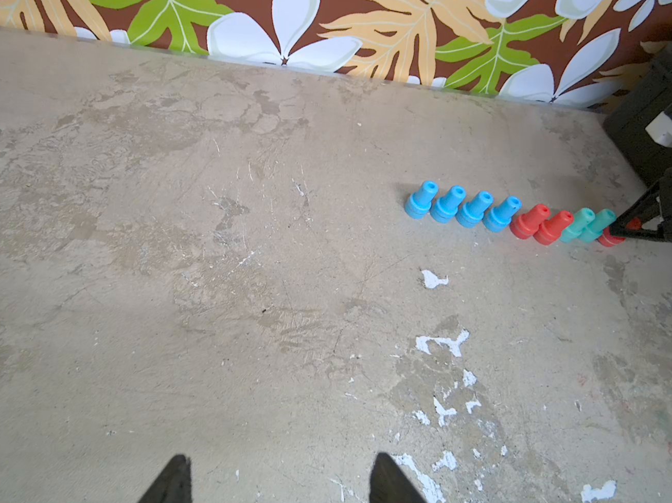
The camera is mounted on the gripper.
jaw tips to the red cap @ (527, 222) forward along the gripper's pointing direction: 0.328 m
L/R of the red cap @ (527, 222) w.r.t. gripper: right
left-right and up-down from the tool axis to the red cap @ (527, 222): right by 0.285 m / down by 0.041 m
